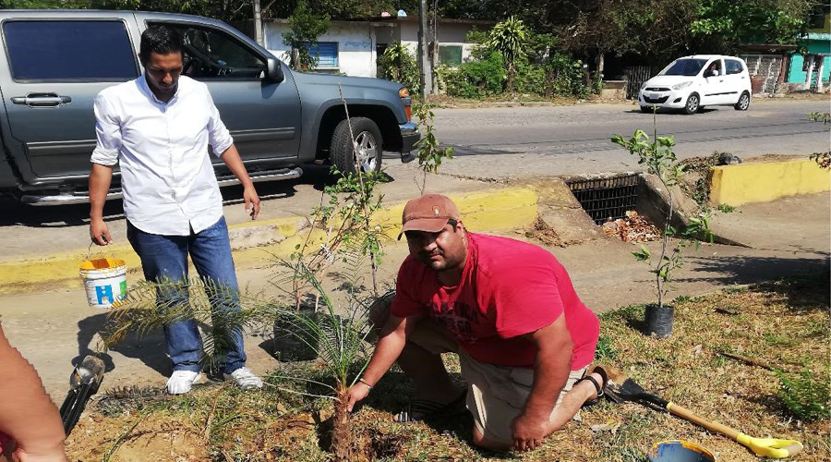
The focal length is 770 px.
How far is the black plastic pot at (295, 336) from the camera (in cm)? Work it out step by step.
Endpoints: (302, 304), (302, 361)
True span ~ 32.6 cm
Span in pixels = 361 - 304 = 57 px
Distance = focal length * true span / span in pixels = 770 * 32.6 / 57 = 440.4 cm
